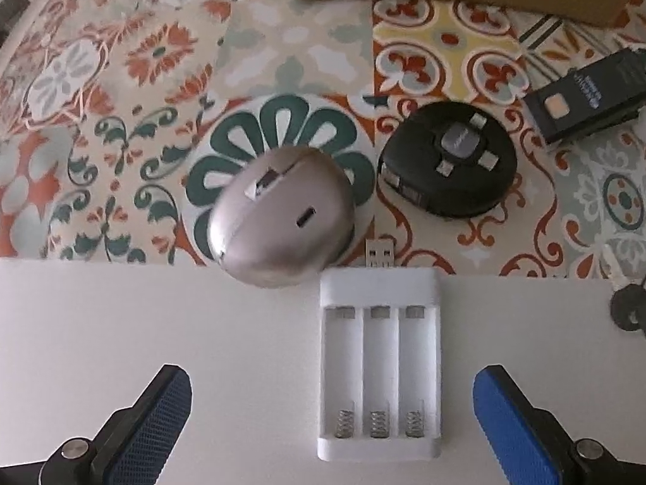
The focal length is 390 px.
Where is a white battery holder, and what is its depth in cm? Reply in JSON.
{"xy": [380, 394], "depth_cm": 14.4}
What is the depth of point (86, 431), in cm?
15.1
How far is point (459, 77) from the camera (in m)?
0.185
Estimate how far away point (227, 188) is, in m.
0.146
